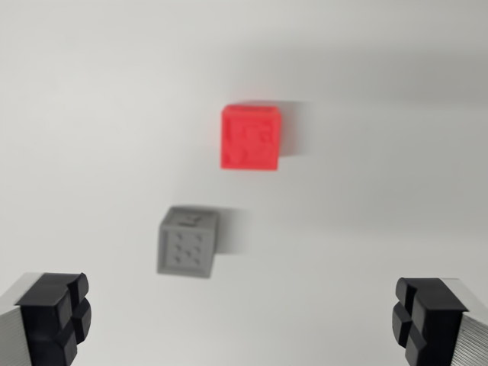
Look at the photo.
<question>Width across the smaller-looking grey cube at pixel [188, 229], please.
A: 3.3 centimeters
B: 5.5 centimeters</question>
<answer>B</answer>
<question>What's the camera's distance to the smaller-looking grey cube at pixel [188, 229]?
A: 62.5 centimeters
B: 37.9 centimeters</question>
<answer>B</answer>
